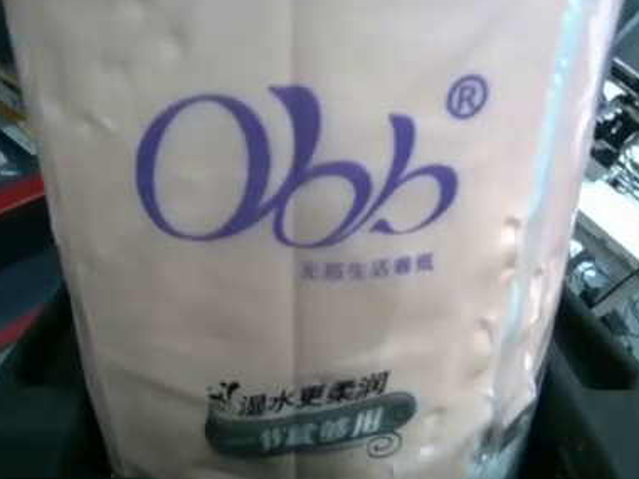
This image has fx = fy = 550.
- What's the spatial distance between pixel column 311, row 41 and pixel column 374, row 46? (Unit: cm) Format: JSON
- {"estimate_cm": 0.6}
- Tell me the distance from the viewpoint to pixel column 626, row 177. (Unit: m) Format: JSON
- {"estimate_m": 1.303}
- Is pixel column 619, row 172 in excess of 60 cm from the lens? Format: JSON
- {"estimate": true}
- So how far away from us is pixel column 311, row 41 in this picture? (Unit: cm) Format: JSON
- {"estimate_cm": 5.3}
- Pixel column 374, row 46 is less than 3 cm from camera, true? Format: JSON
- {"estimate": false}
